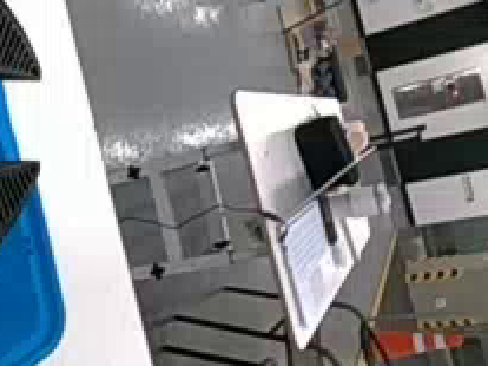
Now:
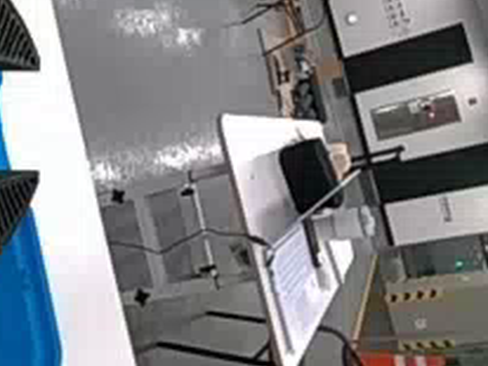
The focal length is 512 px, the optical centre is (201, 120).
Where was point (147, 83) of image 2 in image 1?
[164, 62]
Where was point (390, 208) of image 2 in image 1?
[411, 189]
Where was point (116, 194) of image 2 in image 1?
[132, 171]
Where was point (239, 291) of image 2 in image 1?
[253, 266]
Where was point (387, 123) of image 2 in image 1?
[410, 102]
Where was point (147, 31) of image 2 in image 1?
[164, 10]
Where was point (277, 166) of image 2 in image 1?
[291, 143]
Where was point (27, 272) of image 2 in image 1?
[31, 238]
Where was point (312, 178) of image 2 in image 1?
[327, 155]
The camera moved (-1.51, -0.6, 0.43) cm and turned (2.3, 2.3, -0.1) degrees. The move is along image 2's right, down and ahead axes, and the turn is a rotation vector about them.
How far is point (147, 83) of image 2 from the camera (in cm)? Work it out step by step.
Same point in image 1: (164, 62)
Lens distortion: small
Without the rotation = (164, 62) rotated by (-2.3, -2.3, 0.1) degrees = (144, 82)
Disparity in x = 144 − 147 = -3 px, too small to triangulate
Depth by eye ≈ 249.3 cm
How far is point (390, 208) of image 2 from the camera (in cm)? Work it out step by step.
Same point in image 1: (411, 189)
Lens distortion: small
Without the rotation = (411, 189) rotated by (-2.3, -2.3, 0.1) degrees = (388, 209)
Disparity in x = 388 − 390 = -2 px, too small to triangulate
Depth by eye ≈ 875.6 cm
